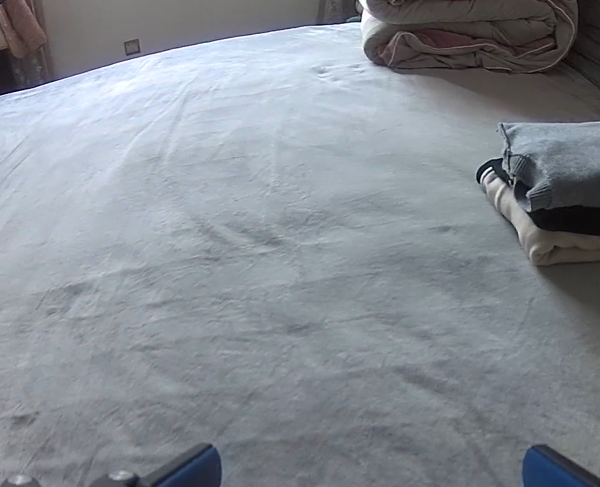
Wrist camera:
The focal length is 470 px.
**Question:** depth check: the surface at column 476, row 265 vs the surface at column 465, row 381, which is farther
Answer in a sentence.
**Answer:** The farther one is the surface at column 476, row 265.

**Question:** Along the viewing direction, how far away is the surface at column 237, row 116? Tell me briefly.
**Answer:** 81.0 cm from the camera.

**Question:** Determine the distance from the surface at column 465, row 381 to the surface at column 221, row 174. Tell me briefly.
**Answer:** 43.4 cm or so.

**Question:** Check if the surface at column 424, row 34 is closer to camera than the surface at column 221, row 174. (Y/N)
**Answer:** N.

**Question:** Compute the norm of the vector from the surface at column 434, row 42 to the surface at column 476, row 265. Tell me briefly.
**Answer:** Estimated: 66.7 cm.

